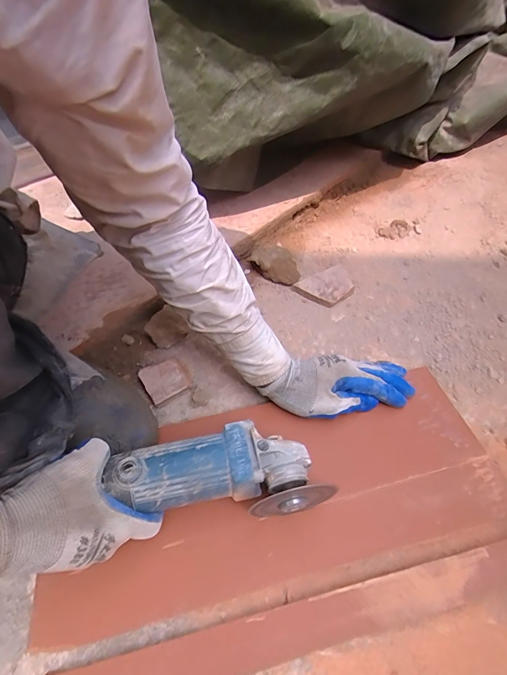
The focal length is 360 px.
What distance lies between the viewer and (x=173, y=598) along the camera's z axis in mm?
337

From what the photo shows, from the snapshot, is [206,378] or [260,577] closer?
[260,577]

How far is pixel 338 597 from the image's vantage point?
1.080ft

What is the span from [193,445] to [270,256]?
1.261 feet

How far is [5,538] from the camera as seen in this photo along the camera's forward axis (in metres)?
0.26

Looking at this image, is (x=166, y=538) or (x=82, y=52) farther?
(x=166, y=538)

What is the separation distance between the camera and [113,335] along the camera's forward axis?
531mm

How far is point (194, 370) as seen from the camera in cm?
51.0

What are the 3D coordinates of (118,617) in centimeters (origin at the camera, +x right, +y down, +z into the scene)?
(-12.4, 25.8, 32.6)

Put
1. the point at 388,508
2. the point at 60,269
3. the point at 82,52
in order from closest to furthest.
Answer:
the point at 82,52
the point at 388,508
the point at 60,269

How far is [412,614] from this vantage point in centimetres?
32.5

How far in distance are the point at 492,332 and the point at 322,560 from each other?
1.406ft

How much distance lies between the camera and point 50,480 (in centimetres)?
28.6

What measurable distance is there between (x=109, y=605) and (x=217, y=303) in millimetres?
307

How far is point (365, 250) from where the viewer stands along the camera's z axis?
0.69 m

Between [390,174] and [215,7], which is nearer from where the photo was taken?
[215,7]

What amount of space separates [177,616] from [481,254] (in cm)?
75.0

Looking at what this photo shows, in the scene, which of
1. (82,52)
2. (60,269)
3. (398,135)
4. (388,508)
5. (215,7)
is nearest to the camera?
(82,52)

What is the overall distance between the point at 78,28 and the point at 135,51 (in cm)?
3.4

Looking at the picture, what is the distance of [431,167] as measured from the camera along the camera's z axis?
89.0cm

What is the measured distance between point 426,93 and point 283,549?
0.76m

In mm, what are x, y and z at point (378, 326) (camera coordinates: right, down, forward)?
(199, -17, 565)

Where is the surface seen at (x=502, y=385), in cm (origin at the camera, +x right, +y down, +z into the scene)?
(34.3, 6.6, 49.0)
